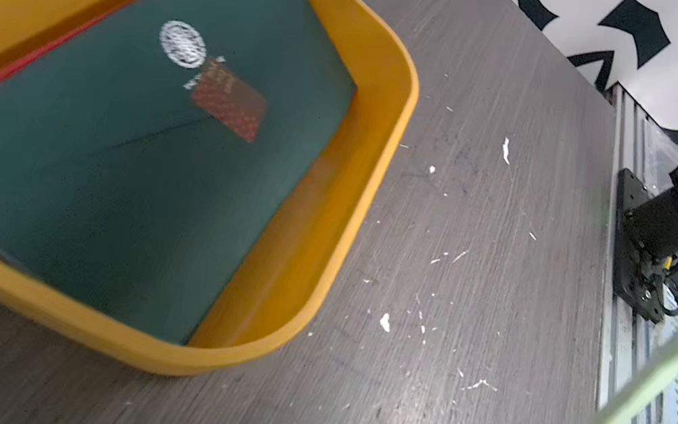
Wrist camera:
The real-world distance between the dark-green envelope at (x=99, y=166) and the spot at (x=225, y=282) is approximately 0.07 meters.
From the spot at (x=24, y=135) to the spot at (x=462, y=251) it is 0.26 meters.
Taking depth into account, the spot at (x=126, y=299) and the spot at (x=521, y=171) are 0.35 meters apart.
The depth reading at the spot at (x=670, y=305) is 0.43 meters.
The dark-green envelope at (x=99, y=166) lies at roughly 0.20 meters from the camera.
